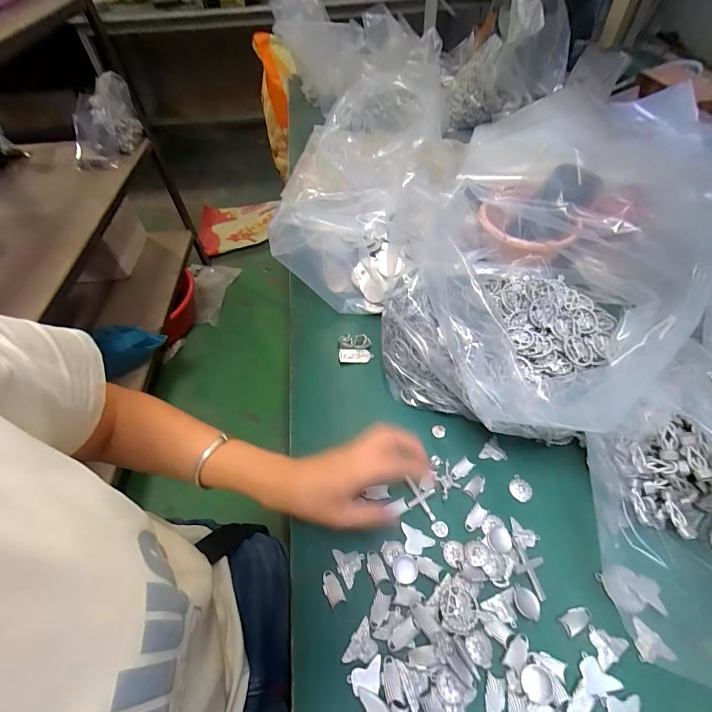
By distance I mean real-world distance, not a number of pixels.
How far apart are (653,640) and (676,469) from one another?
153 mm

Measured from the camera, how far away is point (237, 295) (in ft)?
5.39

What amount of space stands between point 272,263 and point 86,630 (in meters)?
1.68

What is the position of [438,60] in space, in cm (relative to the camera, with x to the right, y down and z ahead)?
(20.2, -72.7, 91.0)

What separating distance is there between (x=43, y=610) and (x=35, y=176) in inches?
58.59

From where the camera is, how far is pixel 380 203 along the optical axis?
0.59 m

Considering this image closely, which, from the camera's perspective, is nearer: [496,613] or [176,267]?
[496,613]

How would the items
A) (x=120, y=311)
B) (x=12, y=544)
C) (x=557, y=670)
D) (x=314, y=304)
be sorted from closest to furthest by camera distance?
(x=12, y=544), (x=557, y=670), (x=314, y=304), (x=120, y=311)

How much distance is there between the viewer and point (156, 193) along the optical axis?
6.120 ft

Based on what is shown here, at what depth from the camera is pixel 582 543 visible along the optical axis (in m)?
0.36

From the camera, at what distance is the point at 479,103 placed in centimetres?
87.8

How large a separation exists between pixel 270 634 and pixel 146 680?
247 millimetres

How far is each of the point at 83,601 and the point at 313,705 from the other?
228 millimetres

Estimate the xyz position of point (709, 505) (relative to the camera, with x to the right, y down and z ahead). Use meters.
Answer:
(0.355, 0.150, 0.371)

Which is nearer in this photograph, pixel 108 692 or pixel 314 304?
pixel 108 692

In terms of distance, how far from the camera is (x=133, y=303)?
1.38 meters

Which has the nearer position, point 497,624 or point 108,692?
point 108,692

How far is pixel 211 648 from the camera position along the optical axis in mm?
300

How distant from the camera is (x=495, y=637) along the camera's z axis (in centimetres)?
31.9

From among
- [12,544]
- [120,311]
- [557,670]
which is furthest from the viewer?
[120,311]

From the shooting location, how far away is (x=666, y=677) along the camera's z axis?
11.96 inches

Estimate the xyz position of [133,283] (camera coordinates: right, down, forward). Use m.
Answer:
(-0.860, -0.281, 1.424)

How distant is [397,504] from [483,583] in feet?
0.34
